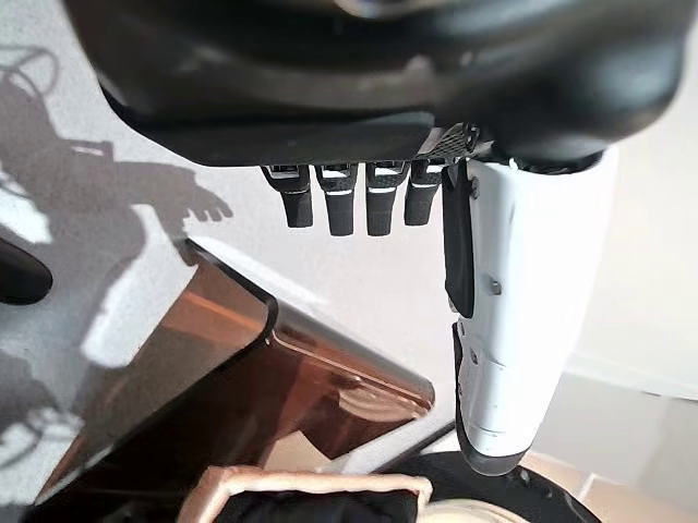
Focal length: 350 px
| depth difference (pixel x=651, y=283 farther than pixel x=87, y=422) | 688 millimeters |
| less depth (pixel x=441, y=328 vs pixel x=317, y=406) | pixel x=317, y=406 |
| pixel x=15, y=286 observed depth | 404 millimeters |
| range to pixel x=428, y=387 | 428 millimeters |
| estimated depth of pixel x=656, y=236 | 1119 millimeters |
